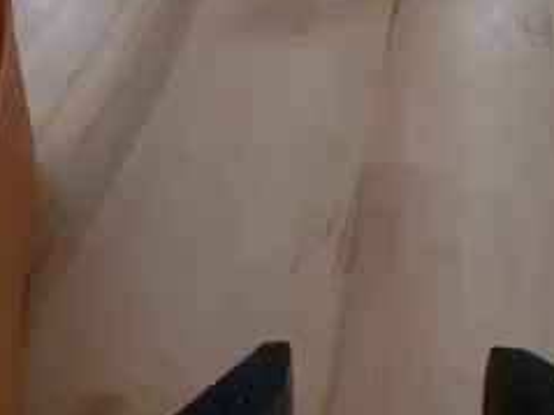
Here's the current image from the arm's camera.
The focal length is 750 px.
Depth reading at point (436, 307)? Reply in plain English. Along the camera's viewing axis, point (436, 307) is 29.2 centimetres out.
Does point (84, 124) lie farther from the camera than point (147, 379)? (yes/no) Yes
In three-dimensional space, how far apart are point (84, 124) and point (501, 42)? Reply in plain English. The distance of point (84, 124) from point (501, 42) is about 23.6 centimetres.
In three-dimensional space, how far apart are point (147, 379) and point (318, 93)? Reply in plain English. Measured in 3D, the distance from point (147, 379) to point (318, 93) is 18.9 centimetres.
Work out how far point (270, 281) is from point (135, 221). Reply in plain English. The vector from point (270, 281) to point (135, 221) has a length of 7.0 centimetres.
Less than 20 centimetres between the lens and point (501, 42)? (yes/no) No
